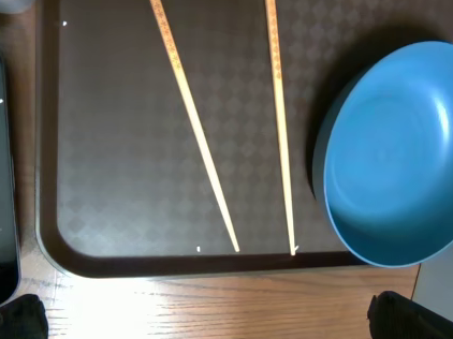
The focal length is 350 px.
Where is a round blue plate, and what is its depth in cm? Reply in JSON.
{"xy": [411, 161], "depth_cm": 36.2}
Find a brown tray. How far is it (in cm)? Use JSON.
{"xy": [128, 212], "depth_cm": 28.7}
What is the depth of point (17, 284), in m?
0.25
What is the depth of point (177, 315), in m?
0.33
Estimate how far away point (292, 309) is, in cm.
36.7
